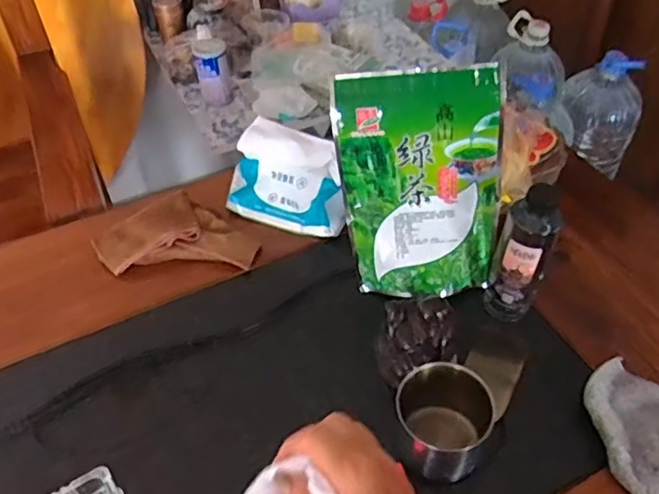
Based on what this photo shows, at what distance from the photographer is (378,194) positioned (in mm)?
690

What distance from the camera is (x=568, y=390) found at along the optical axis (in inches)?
25.66

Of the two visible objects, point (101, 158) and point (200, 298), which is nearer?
point (200, 298)

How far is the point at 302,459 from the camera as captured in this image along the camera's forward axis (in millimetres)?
364

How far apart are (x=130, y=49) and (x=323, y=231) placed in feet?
3.297

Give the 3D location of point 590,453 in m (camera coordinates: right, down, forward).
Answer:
(0.273, 0.217, 0.633)

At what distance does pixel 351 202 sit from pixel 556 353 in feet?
0.930

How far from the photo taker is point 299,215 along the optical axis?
2.588 ft

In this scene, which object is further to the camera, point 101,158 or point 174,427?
point 101,158

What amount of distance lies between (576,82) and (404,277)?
3.736 feet

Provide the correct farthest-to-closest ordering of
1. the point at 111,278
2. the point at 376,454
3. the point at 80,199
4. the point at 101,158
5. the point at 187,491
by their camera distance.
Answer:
1. the point at 101,158
2. the point at 80,199
3. the point at 111,278
4. the point at 187,491
5. the point at 376,454

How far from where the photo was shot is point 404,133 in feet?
2.101

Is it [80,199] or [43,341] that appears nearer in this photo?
[43,341]

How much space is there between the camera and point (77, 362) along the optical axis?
68.0cm

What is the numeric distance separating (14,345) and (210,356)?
213mm

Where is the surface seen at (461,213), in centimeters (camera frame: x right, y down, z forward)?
(14.9, -3.8, 68.7)

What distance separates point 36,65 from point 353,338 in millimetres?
900

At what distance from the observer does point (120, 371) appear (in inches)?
26.26

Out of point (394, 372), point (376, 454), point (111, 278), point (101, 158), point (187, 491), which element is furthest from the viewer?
point (101, 158)

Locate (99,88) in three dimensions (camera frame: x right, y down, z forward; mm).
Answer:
(-568, -393, 1548)

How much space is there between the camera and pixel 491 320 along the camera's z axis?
2.297 ft

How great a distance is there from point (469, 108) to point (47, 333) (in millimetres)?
518

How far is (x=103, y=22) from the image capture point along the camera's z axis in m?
1.474
